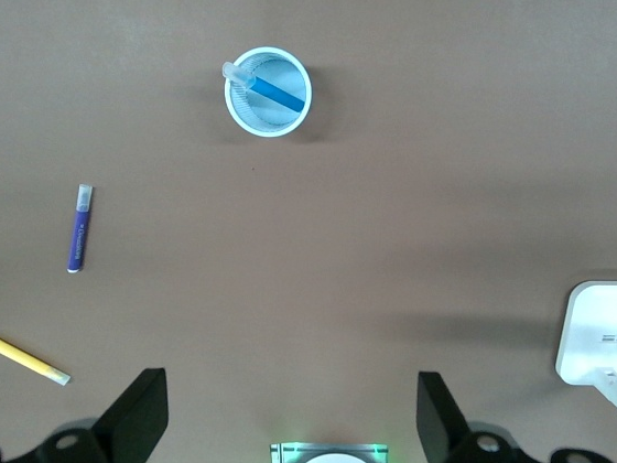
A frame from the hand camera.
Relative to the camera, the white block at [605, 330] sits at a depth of 59.3 cm.
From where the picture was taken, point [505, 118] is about 52.8 cm away.
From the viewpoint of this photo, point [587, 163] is 53.9 cm away.
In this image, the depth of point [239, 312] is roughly 63.6 cm.
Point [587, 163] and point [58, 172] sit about 70.4 cm from each other.
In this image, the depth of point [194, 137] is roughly 55.8 cm.
